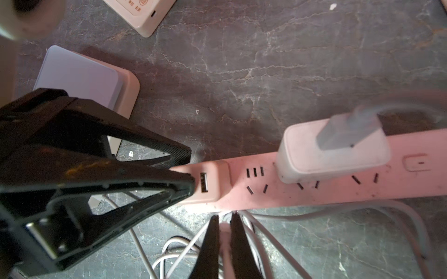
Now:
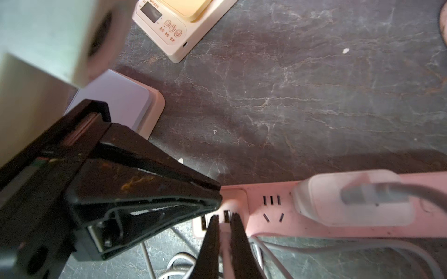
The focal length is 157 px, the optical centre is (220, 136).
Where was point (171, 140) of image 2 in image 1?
[152, 125]
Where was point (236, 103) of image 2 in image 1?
[217, 77]
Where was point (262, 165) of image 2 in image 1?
[249, 142]
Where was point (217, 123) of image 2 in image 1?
[199, 101]
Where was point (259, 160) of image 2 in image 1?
[245, 136]
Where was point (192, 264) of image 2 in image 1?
[186, 247]
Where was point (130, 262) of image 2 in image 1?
[124, 251]
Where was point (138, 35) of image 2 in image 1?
[99, 7]
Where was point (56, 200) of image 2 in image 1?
moved
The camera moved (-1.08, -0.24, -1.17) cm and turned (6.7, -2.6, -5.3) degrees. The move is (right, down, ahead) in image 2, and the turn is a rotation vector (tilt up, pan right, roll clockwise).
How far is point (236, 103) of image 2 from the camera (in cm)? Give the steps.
In image 1: (217, 77)
Lens distortion: small
Corrected for the turn = (217, 77) rotated by (-6.7, 2.6, 5.3) degrees = (229, 97)
Shift in x = 229 − 236 = -7 px, too small to triangulate
Estimated depth ≈ 20.8 cm
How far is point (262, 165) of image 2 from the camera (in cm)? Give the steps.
In image 1: (249, 142)
Lens distortion: small
Corrected for the turn = (249, 142) rotated by (-6.7, 2.6, 5.3) degrees = (255, 164)
Shift in x = 255 − 262 = -7 px, too small to triangulate
Estimated depth ≈ 18.4 cm
